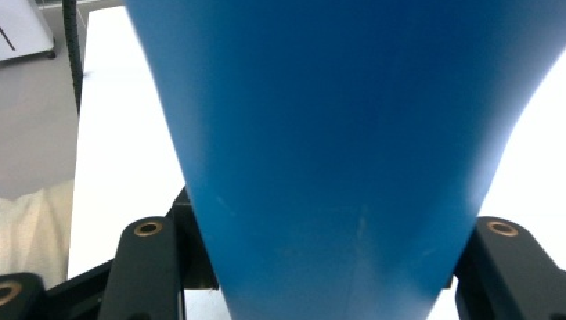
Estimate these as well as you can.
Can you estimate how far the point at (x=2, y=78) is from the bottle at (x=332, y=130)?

about 232.4 centimeters

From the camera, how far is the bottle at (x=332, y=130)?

about 4.2 centimeters

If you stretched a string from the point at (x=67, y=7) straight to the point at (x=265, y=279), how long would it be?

about 37.8 centimeters

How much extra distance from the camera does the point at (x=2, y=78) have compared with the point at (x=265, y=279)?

about 159.9 centimeters

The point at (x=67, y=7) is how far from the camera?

about 30.8 centimeters

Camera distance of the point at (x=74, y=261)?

about 16.3 centimeters

